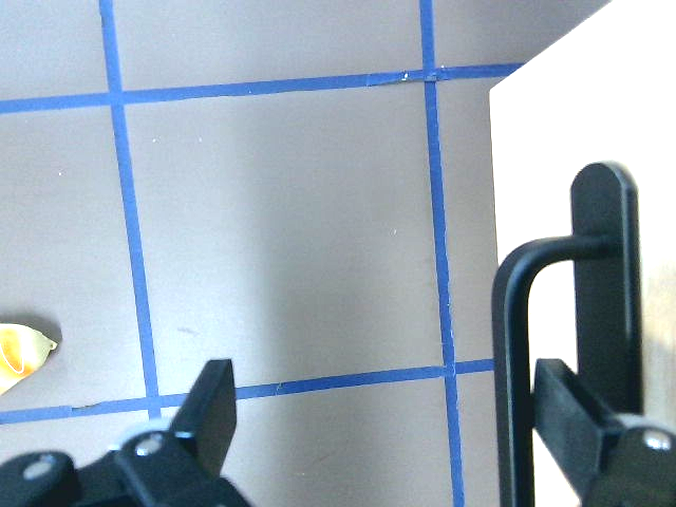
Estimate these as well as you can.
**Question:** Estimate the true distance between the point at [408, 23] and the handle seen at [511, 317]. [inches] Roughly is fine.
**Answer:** 12 inches

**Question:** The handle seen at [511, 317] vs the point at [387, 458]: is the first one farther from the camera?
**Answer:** no

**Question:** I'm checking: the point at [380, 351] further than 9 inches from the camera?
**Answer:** yes

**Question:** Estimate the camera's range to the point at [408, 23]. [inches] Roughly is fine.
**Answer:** 15 inches

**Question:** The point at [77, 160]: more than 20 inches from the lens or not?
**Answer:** no

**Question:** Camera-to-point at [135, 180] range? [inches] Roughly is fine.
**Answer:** 15 inches

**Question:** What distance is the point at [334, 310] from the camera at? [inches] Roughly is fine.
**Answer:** 16 inches

